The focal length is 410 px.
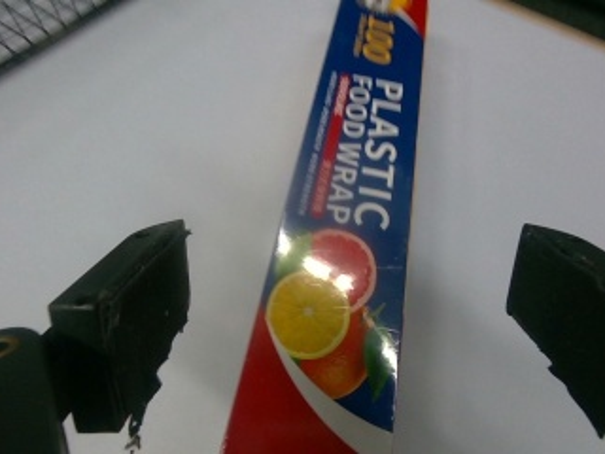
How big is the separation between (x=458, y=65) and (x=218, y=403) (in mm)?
266

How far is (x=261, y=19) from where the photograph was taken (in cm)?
30.0

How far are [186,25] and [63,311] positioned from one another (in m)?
0.28

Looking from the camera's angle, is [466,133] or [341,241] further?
[466,133]

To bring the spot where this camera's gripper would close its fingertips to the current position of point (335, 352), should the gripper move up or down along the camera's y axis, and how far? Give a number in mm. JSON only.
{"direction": "down", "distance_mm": 35}

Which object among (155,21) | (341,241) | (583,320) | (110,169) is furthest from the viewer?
(155,21)

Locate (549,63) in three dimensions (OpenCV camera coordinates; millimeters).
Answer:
(181, -120, 296)

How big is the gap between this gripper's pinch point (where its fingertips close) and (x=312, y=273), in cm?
3.9

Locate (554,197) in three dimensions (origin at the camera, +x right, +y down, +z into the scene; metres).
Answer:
(0.149, -0.017, 0.239)

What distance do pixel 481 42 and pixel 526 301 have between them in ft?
0.91

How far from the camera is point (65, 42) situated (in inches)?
10.87

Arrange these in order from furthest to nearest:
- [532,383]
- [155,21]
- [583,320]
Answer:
[155,21]
[532,383]
[583,320]

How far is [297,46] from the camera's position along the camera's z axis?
0.29 m

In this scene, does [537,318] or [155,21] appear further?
[155,21]

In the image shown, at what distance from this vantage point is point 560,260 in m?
0.08

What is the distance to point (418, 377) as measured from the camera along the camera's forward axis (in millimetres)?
186

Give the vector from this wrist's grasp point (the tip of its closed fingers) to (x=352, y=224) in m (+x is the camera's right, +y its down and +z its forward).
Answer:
(0.009, -0.008, 0.048)

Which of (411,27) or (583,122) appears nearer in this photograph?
(411,27)

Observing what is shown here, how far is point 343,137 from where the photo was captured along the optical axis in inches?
7.17

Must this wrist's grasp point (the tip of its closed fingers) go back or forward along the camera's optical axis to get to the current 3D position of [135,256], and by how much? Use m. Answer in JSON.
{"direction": "back", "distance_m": 0.036}

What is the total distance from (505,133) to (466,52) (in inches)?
3.03

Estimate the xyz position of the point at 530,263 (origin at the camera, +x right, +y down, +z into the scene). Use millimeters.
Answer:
(48, 8, 85)

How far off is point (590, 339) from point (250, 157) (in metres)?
0.20

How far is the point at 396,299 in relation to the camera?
14.6cm

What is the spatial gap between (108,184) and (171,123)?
0.05m

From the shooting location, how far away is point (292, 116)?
0.844 feet

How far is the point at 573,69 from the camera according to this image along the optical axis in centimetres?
29.5
